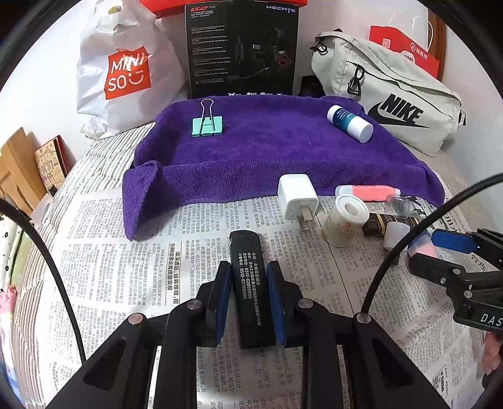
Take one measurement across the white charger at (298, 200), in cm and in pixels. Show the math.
Real size: about 3.7 cm
Edge pixels: (298, 174), (298, 220)
Size in the image = 220 - 174 = 46 px
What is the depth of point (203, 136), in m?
0.239
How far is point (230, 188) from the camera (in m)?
0.155
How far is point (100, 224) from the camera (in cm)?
14.8
